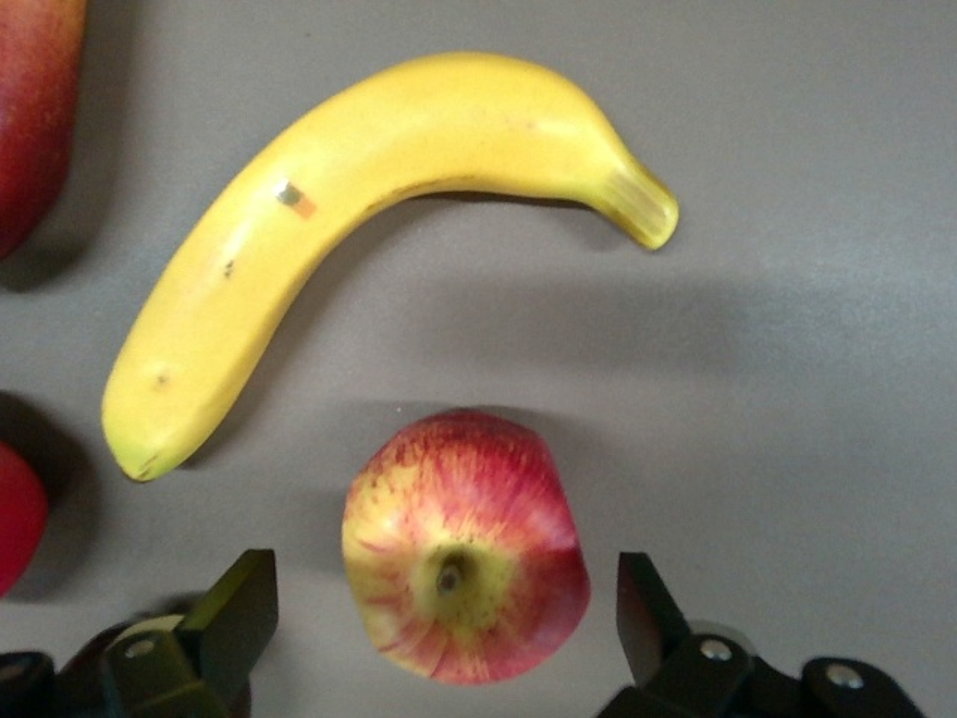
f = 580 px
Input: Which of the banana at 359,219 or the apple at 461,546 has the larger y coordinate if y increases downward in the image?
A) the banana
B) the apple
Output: B) the apple
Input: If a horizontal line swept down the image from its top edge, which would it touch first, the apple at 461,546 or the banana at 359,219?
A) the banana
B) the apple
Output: A) the banana
